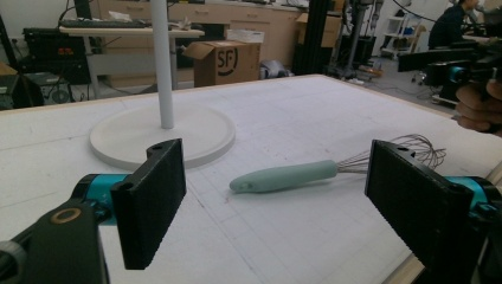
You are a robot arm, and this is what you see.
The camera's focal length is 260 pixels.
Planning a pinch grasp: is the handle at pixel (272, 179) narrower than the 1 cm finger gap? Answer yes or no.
No

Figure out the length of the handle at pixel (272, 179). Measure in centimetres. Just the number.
12.8

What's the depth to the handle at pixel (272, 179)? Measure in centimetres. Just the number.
29.0

